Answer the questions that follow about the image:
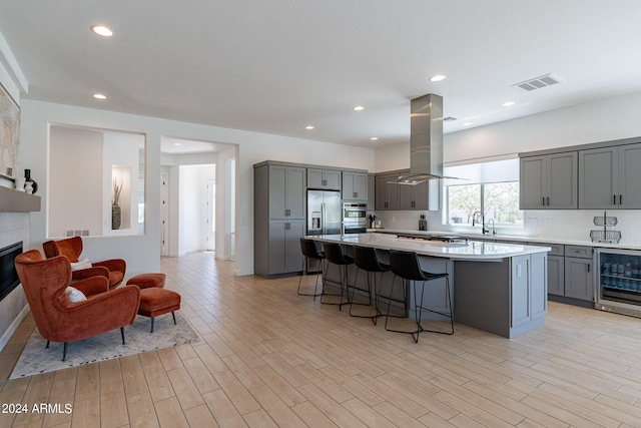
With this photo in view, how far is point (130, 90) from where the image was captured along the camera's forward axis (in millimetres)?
4520

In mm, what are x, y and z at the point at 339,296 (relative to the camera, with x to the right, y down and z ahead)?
(294, 1305, 5305)

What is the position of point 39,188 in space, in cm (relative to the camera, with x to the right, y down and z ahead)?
(-415, -37, 493)

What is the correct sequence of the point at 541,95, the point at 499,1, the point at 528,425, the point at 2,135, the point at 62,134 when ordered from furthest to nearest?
1. the point at 62,134
2. the point at 541,95
3. the point at 2,135
4. the point at 499,1
5. the point at 528,425

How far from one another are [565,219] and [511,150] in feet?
4.80

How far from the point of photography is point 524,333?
371cm

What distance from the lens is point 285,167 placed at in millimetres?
6660

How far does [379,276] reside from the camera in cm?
460

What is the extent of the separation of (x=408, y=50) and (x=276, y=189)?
377 centimetres

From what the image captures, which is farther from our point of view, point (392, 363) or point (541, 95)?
point (541, 95)

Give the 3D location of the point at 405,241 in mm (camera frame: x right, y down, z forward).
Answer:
(1214, 388, 4789)

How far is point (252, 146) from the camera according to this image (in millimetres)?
6977

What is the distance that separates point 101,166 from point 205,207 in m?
4.53

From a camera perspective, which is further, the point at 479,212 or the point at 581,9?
the point at 479,212

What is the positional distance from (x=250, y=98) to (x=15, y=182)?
123 inches

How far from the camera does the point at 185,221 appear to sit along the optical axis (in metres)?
10.5

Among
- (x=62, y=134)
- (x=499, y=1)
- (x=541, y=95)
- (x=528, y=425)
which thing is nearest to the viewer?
(x=528, y=425)

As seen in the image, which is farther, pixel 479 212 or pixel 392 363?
pixel 479 212

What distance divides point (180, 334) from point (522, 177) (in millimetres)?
5651

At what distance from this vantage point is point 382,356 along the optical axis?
3.12 m

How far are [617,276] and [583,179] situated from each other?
4.60ft

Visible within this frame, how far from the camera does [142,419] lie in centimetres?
217

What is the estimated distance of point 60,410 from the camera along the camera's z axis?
7.48 ft
